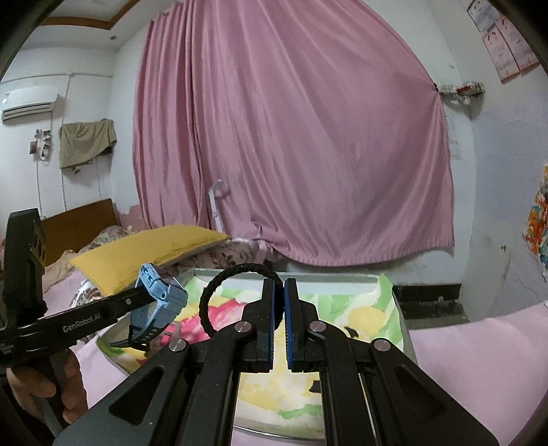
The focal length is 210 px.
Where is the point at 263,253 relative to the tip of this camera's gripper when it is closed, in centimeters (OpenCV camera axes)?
(-7.3, 9.5, 109.7)

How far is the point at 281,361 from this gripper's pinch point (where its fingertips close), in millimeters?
124

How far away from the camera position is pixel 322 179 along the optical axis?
3.815ft

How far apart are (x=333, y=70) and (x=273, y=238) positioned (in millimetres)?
1136

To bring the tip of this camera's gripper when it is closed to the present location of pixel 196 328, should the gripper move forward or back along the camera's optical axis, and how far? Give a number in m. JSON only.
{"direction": "forward", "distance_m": 0.129}

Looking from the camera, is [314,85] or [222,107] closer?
[314,85]

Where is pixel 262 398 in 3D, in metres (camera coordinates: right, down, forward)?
(-0.012, 0.156, 0.150)

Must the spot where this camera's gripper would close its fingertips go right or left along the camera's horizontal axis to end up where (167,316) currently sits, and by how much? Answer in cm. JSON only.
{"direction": "left", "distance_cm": 8.9}

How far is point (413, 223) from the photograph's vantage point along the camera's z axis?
102.5 cm

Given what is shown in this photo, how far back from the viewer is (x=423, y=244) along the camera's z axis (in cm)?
104.9

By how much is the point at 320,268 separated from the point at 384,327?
114.3cm

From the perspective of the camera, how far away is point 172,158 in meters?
1.47

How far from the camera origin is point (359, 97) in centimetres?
91.8

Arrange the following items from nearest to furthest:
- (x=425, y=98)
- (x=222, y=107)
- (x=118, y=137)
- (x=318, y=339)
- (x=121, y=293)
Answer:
(x=318, y=339), (x=121, y=293), (x=425, y=98), (x=222, y=107), (x=118, y=137)

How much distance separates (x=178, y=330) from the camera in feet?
0.82

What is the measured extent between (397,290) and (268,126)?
52.93 inches

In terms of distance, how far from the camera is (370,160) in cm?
101.5

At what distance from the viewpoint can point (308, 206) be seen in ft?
4.11

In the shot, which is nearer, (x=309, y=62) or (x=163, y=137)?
(x=309, y=62)

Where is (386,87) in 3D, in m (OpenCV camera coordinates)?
(0.612, -0.787, 0.839)

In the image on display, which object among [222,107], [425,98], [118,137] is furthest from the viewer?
[118,137]

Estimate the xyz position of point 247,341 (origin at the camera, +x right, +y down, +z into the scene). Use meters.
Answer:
(-0.011, 0.045, 0.077)

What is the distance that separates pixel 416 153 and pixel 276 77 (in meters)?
0.93

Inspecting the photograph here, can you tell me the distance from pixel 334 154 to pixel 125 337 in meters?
1.17

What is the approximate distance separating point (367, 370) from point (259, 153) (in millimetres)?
1316

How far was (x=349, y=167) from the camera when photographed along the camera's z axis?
1.07 metres

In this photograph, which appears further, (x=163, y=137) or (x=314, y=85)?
(x=163, y=137)
